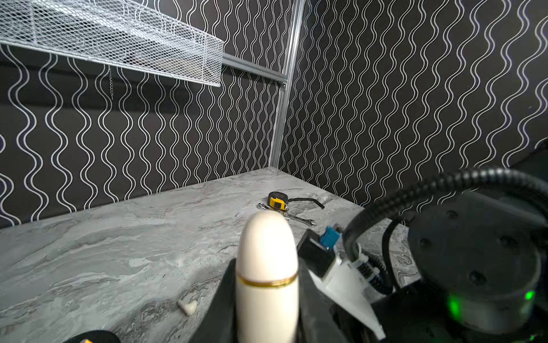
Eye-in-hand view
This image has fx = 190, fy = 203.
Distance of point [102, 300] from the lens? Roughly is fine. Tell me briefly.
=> Estimated at 275 millimeters.
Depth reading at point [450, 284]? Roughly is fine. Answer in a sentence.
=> It's roughly 120 millimeters from the lens.
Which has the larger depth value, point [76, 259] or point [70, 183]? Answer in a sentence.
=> The more distant is point [70, 183].
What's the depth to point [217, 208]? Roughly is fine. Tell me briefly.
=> Close to 548 millimeters.
